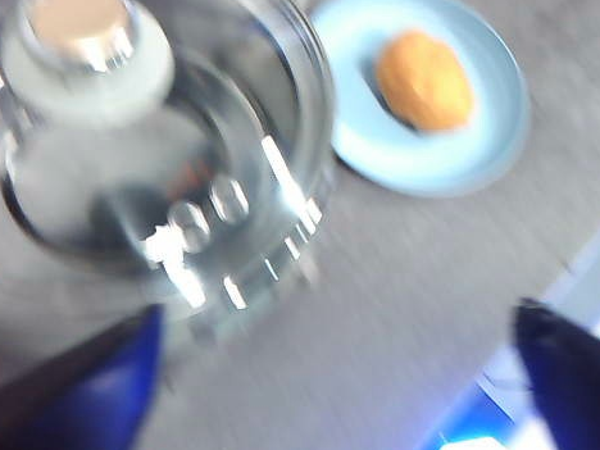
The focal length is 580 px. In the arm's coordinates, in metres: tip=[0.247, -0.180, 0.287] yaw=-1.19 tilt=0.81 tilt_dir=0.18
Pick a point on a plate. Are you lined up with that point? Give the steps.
Plate: at (486, 137)
Going straight down, the gripper lands at: (257, 417)
Error right in the picture: about 0.183 m
Error up in the picture: about 0.226 m
Picture right, in the arm's axes = (cos(yaw), sin(yaw)) = (cos(-1.19), sin(-1.19)) = (0.372, -0.928)
Picture up, in the arm's axes = (-sin(yaw), cos(yaw)) = (0.928, 0.372)
Move = error right * picture right + error up * picture up = 0.183 * (0.372, -0.928) + 0.226 * (0.928, 0.372) = (0.278, -0.086) m
Target = tip + move = (0.247, -0.180) + (0.278, -0.086) = (0.525, -0.266) m
Distance to move = sqrt(0.278^2 + (-0.086)^2) = 0.291 m
Lined up (within 0.02 m)? 0.291 >= 0.02, so no
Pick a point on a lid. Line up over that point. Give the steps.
Lid: at (114, 110)
Going straight down, the gripper lands at: (257, 417)
Error right in the picture: about -0.081 m
Error up in the picture: about 0.116 m
Picture right, in the arm's axes = (cos(yaw), sin(yaw)) = (cos(-1.19), sin(-1.19)) = (0.372, -0.928)
Picture up, in the arm's axes = (-sin(yaw), cos(yaw)) = (0.928, 0.372)
Move = error right * picture right + error up * picture up = -0.081 * (0.372, -0.928) + 0.116 * (0.928, 0.372) = (0.078, 0.118) m
Target = tip + move = (0.247, -0.180) + (0.078, 0.118) = (0.325, -0.062) m
Distance to move = sqrt(0.078^2 + 0.118^2) = 0.141 m
Already lined up (within 0.02 m)? 0.141 >= 0.02, so no
